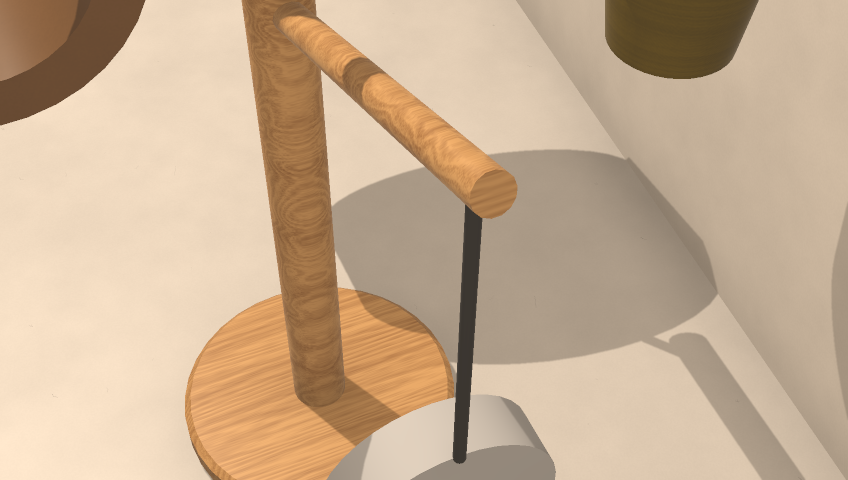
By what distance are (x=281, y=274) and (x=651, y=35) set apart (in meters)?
0.168

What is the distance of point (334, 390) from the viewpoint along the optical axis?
0.487 m

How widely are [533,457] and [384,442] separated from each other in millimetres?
46

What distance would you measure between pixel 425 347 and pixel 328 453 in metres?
0.071

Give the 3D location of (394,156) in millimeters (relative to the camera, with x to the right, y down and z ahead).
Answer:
(-17, -47, 622)

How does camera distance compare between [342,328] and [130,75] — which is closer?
[342,328]

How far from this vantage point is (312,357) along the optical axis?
1.523 feet

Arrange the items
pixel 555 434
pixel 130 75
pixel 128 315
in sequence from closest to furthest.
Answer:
pixel 555 434, pixel 128 315, pixel 130 75

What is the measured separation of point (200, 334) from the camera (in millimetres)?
536

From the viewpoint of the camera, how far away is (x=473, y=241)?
0.790ft

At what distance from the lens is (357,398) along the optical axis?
49.5 centimetres

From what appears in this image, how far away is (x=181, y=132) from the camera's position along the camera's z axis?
0.634 metres

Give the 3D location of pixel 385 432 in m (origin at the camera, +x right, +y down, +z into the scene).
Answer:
(-0.011, 0.055, 0.317)

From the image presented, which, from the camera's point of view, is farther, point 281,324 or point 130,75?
point 130,75

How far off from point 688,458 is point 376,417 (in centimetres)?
14.0

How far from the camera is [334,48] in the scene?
0.965 feet

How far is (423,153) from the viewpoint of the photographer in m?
0.240

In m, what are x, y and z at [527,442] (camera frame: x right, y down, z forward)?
(0.030, 0.059, 0.323)

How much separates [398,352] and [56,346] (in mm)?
165

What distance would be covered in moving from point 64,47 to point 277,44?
6.3 centimetres

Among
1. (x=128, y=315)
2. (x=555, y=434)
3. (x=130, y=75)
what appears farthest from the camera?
(x=130, y=75)

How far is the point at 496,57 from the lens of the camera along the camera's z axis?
26.86 inches
